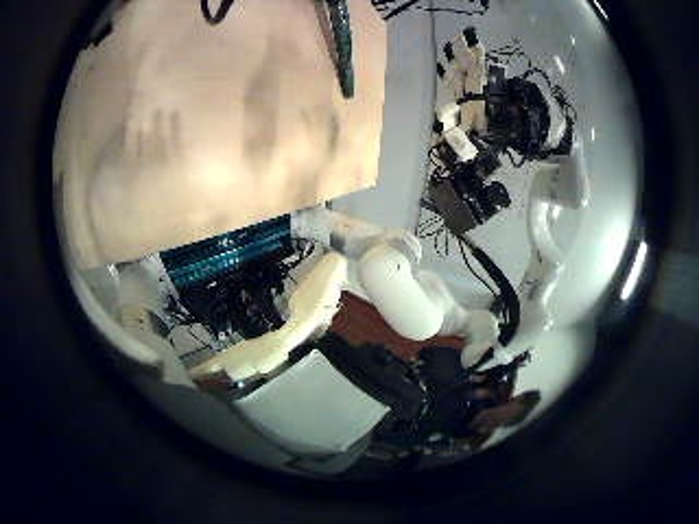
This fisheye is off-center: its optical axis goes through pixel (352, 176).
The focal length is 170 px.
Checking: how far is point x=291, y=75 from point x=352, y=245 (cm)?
39.0 cm
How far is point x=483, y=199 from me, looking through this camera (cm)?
13.2 cm
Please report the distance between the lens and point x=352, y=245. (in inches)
13.8 in
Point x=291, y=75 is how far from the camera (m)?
0.299 m
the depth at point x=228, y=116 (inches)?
8.7 in
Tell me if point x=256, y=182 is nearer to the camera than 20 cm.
Nope
